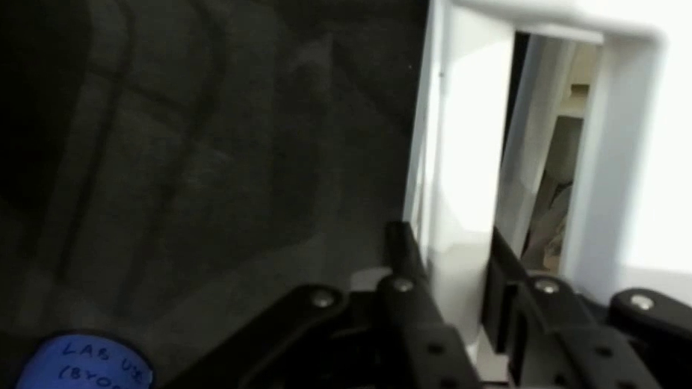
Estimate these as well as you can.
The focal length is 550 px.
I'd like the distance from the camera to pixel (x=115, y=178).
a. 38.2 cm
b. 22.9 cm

b

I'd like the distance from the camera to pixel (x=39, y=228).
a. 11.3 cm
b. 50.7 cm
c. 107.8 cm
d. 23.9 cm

d

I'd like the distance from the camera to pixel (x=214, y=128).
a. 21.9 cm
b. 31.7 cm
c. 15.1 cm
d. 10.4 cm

a

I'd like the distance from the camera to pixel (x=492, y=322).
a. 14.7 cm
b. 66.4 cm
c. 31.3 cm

a

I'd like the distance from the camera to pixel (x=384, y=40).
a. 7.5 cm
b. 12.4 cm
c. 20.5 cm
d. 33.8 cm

c

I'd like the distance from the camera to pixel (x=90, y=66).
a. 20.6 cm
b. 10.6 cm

a

